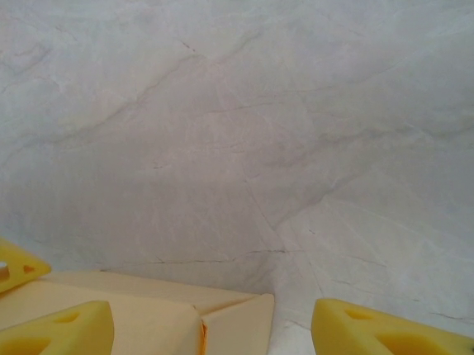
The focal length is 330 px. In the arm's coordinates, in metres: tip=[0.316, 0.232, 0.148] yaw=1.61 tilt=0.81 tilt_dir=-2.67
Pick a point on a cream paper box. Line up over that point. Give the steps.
Cream paper box: pixel (187, 338)
Where the gripper would land: (293, 296)
Offset right in the image ~ -0.022 m
Offset up in the image ~ -0.011 m
Image right, in the arm's axes = (cos(yaw), sin(yaw)) = (cos(1.61), sin(1.61)) = (-0.039, 0.999)
Image up, in the arm's axes = (-sin(yaw), cos(yaw)) = (-0.999, -0.039)
Move = offset right * image right + offset up * image up = -0.022 * (-0.039, 0.999) + (-0.011) * (-0.999, -0.039) = (0.012, -0.022) m
Goal = tip + move = (0.316, 0.232) + (0.012, -0.022) = (0.328, 0.210) m
Distance to move = sqrt(0.012**2 + (-0.022)**2) = 0.025 m
Lined up before moving (within 0.02 m)? 0.025 >= 0.02, so no
